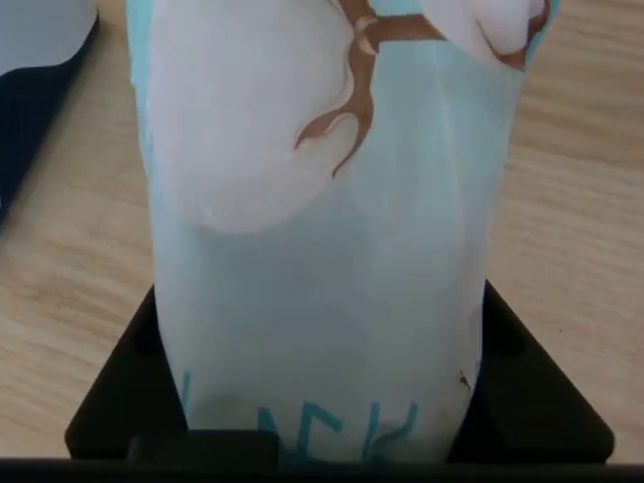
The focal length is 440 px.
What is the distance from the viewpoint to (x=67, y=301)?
169mm

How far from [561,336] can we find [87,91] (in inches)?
8.26

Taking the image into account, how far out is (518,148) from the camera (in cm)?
17.0

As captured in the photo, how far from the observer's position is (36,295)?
0.17 metres

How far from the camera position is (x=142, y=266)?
0.556 ft

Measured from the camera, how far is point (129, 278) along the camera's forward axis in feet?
0.56

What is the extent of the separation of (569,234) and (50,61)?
205 mm

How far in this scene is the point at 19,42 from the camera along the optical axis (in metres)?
0.14

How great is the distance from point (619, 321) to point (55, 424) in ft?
0.70

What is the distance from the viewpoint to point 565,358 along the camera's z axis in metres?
0.16

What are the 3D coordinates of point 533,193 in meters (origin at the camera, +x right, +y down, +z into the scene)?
(0.078, -0.018, 0.168)

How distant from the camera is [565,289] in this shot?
163 mm

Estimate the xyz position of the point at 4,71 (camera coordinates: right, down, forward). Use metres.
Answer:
(-0.110, -0.059, 0.142)

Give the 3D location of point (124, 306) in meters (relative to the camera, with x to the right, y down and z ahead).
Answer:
(-0.078, 0.026, 0.168)

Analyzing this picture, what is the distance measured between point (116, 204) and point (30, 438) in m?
0.10

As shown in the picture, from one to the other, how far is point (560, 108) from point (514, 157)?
1.00 inches

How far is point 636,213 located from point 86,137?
0.21 metres

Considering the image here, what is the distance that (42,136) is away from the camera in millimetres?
170
